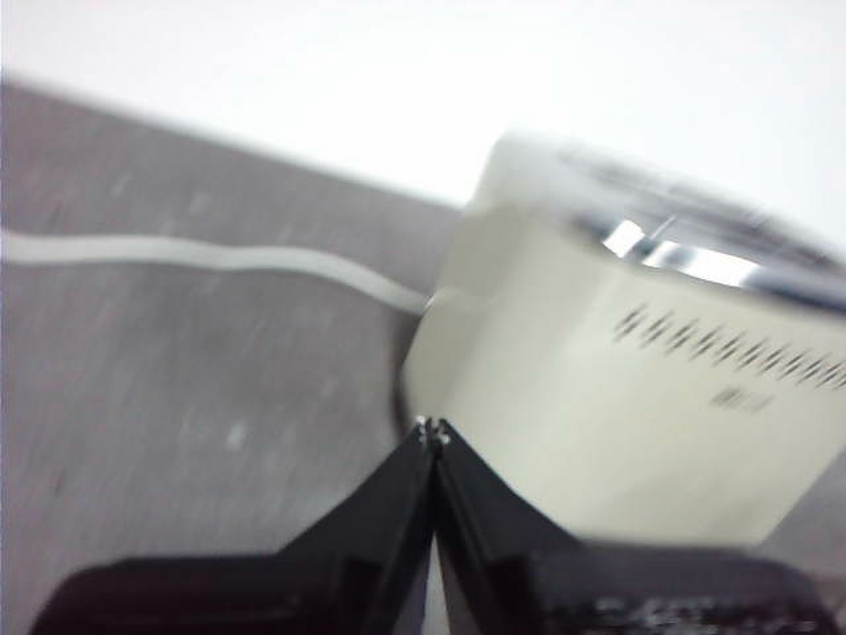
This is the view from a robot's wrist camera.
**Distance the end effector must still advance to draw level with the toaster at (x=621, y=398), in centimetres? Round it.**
I'd say 13 centimetres.

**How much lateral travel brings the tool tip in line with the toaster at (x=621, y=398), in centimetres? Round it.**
Looks like 9 centimetres right.

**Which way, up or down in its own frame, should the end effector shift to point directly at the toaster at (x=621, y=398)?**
Go down.

